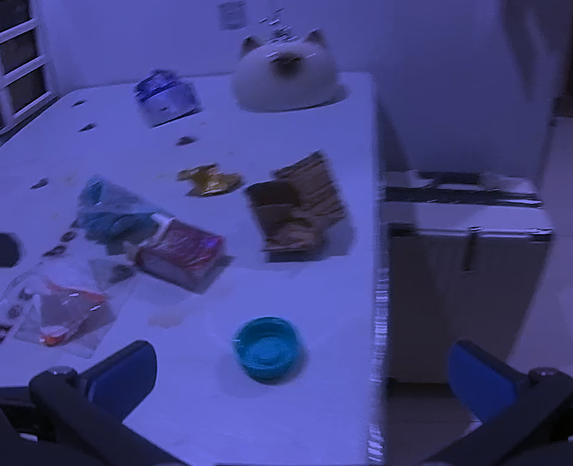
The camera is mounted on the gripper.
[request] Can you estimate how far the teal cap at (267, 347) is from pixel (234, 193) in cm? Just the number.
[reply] 23.8
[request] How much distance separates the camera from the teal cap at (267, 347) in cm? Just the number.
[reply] 33.5
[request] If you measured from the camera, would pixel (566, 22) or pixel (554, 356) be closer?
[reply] pixel (566, 22)
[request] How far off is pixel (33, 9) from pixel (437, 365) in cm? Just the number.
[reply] 126.7
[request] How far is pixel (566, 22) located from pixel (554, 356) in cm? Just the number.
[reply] 91.3
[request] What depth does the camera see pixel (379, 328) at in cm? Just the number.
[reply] 34.9
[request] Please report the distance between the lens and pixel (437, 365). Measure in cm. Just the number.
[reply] 100.7
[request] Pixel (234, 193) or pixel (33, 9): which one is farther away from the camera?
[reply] pixel (33, 9)
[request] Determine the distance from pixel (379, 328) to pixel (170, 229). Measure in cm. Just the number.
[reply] 22.3
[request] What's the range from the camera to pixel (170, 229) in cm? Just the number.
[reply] 43.8
